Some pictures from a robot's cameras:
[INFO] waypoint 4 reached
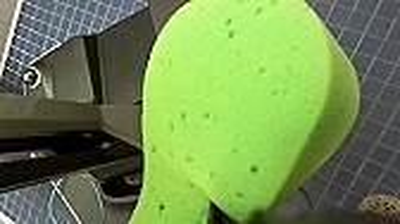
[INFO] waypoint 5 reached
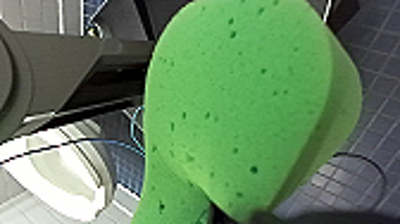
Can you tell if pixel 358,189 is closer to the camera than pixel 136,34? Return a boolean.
False
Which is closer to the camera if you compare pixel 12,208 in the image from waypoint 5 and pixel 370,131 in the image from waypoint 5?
Pixel 370,131 in the image from waypoint 5
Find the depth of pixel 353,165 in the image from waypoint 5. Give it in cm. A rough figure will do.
Roughly 67 cm
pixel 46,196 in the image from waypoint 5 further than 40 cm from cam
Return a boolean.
True
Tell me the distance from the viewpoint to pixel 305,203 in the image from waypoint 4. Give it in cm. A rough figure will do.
Roughly 63 cm
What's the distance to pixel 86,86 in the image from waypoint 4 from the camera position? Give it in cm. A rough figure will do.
Roughly 49 cm
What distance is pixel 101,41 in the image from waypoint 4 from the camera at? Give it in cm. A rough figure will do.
Roughly 55 cm
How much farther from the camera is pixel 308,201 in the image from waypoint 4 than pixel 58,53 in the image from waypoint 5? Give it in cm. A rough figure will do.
42 cm
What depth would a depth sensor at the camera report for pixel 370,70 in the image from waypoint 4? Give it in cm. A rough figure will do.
Roughly 57 cm
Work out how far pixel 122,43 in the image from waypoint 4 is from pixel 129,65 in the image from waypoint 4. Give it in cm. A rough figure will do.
Roughly 7 cm
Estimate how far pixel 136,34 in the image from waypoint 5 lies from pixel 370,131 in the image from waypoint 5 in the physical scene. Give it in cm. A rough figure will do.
Roughly 74 cm
